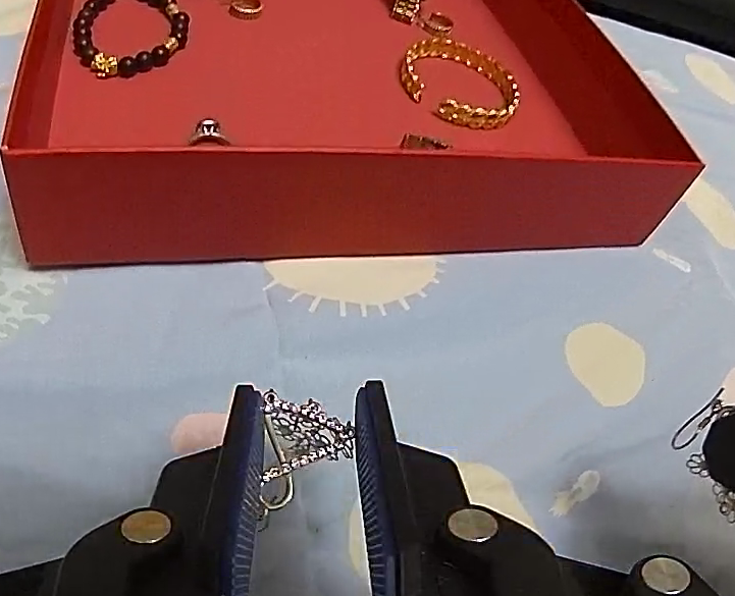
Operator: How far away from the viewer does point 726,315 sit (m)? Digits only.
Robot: 0.25
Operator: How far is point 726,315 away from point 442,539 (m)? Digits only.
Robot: 0.22
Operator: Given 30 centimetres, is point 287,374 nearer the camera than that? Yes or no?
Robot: yes
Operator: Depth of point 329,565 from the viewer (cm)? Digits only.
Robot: 15
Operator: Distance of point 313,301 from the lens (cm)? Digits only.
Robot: 20
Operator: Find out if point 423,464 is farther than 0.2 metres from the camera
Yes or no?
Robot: no
